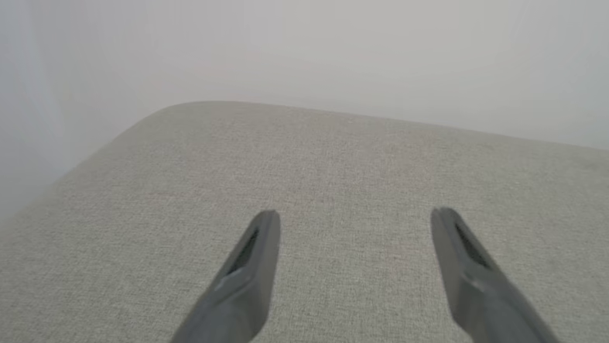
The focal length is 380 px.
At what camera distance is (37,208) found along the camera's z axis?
1.162 feet

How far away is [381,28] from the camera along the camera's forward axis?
24.09 inches

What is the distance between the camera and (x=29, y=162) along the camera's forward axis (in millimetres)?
846

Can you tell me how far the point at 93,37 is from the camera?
0.716m

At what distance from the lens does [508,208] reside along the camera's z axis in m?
0.324

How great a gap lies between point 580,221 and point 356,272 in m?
0.215

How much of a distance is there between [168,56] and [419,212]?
22.34 inches

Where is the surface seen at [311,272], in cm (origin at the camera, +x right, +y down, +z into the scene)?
(0.5, 7.0, 26.9)

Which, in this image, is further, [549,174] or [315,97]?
[315,97]

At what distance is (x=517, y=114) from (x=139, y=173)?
0.610 meters

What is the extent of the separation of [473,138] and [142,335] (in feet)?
1.327

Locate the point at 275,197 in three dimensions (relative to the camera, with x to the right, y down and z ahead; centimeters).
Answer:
(-2.4, 2.2, 34.0)

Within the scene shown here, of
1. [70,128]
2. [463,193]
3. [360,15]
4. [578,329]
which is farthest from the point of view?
[70,128]

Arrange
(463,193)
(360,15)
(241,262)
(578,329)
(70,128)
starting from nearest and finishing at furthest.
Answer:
(241,262)
(578,329)
(463,193)
(360,15)
(70,128)

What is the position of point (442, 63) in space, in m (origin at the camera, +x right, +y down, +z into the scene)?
(0.236, -0.186, 0.624)

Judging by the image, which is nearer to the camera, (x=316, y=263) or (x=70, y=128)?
(x=316, y=263)

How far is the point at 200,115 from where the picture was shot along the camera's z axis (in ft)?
1.721

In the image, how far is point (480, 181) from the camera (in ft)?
1.188

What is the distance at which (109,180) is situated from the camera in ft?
1.268

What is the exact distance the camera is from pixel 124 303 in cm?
25.4

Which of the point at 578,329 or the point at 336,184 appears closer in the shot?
the point at 578,329

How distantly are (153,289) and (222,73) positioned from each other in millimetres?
513

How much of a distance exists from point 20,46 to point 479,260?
2.953 ft
